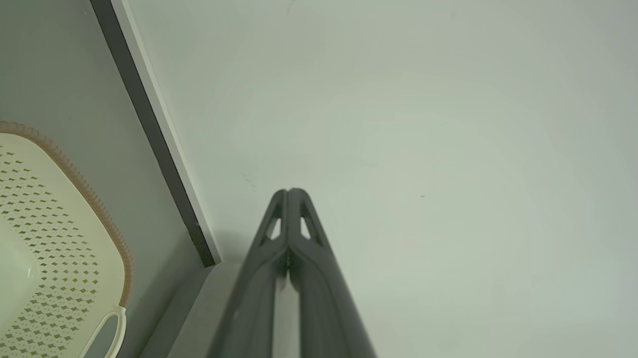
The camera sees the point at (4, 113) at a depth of 0.368 meters.
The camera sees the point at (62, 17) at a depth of 0.452 meters.
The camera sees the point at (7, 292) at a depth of 0.365 meters.
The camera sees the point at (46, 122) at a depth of 0.431 meters.
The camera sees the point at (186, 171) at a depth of 0.710 meters.
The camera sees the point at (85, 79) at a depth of 0.501 meters.
